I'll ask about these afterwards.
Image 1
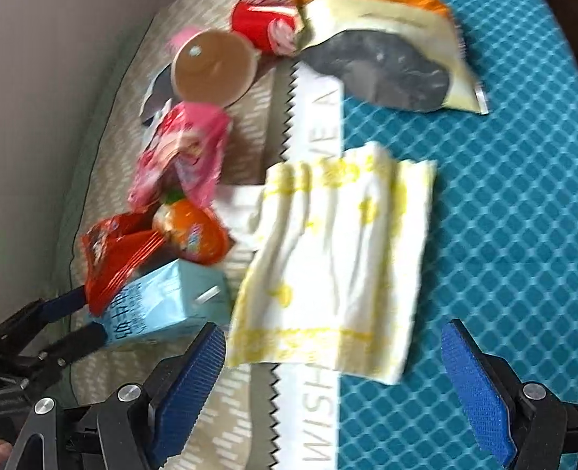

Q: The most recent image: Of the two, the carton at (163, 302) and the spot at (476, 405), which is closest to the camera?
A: the spot at (476, 405)
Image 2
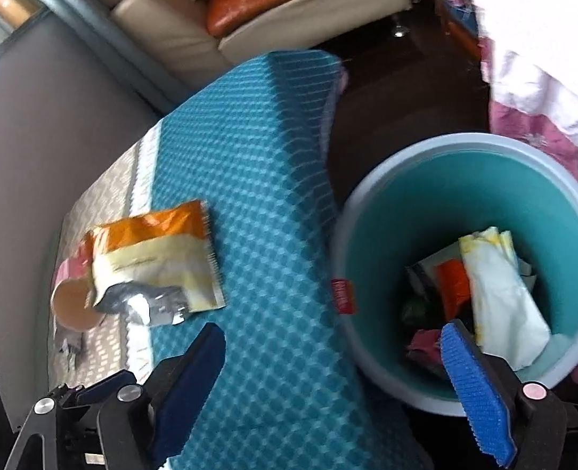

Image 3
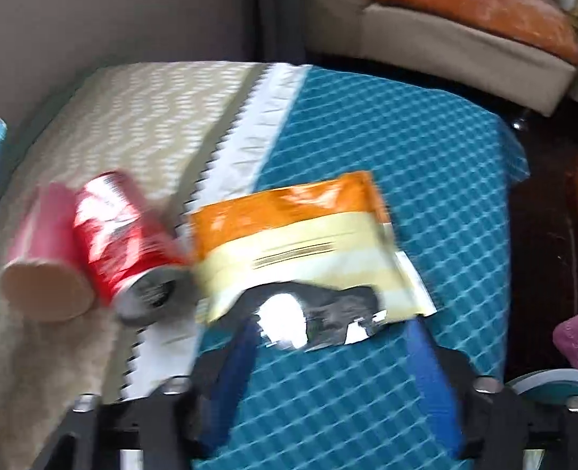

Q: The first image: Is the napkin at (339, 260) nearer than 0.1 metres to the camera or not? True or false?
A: false
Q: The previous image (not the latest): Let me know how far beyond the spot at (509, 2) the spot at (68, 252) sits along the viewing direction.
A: 0.256 metres
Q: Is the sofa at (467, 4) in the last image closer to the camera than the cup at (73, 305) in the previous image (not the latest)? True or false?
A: false
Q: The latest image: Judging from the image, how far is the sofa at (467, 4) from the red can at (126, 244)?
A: 0.923 metres
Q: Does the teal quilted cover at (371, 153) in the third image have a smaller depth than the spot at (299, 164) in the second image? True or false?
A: true
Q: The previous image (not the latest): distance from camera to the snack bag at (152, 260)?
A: 0.252 metres
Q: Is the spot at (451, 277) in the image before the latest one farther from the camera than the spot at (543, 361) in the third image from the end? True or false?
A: true
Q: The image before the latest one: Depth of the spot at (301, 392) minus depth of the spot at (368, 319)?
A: -0.096 metres
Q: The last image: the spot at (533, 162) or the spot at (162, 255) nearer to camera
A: the spot at (162, 255)
